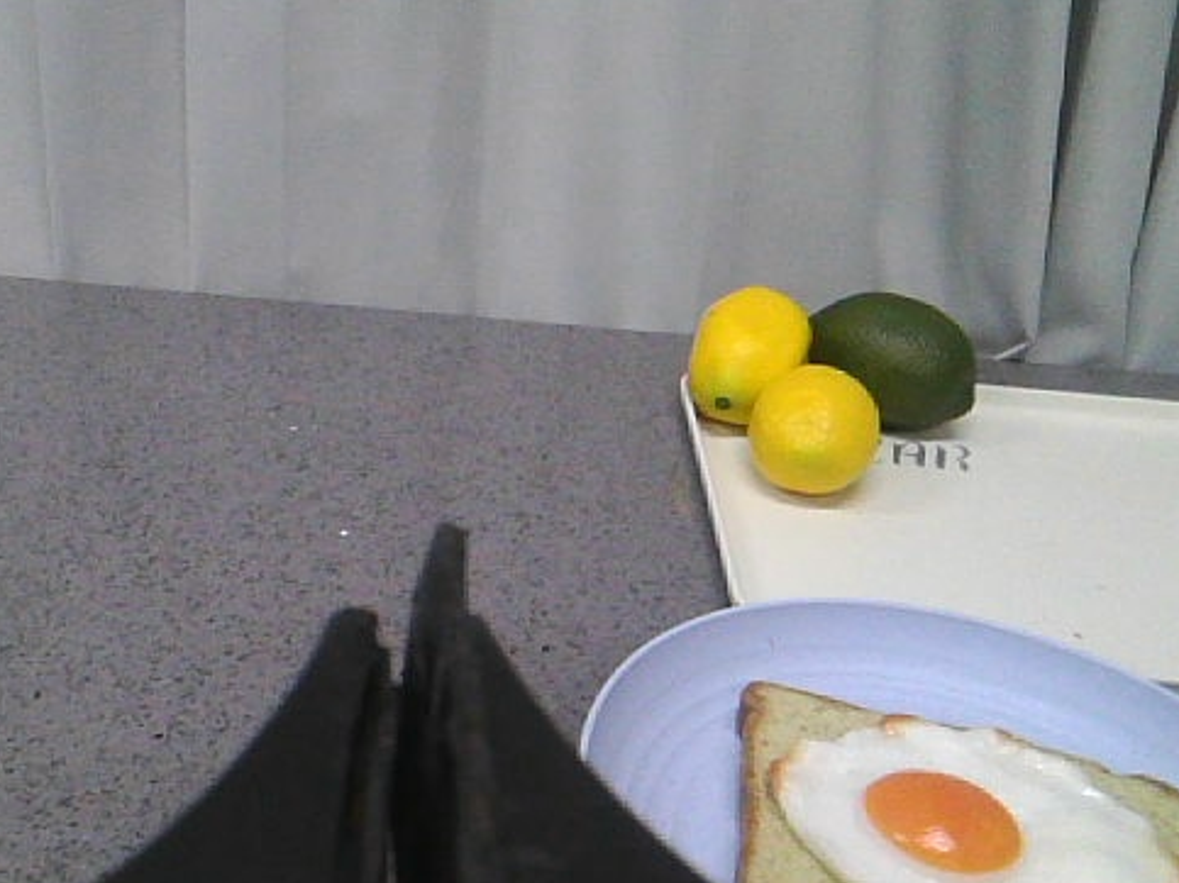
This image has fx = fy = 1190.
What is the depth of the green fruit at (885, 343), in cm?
60.2
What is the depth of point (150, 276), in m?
0.776
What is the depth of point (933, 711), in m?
0.423
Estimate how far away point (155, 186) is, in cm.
74.6
